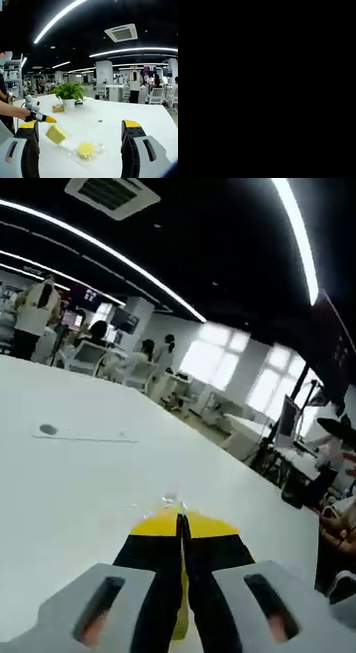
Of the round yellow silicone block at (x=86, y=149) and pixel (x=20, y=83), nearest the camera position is the round yellow silicone block at (x=86, y=149).
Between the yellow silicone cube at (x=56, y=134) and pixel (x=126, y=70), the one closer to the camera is the yellow silicone cube at (x=56, y=134).
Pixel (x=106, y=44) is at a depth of 3.1 metres.
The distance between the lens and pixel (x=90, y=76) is 5.8 metres.
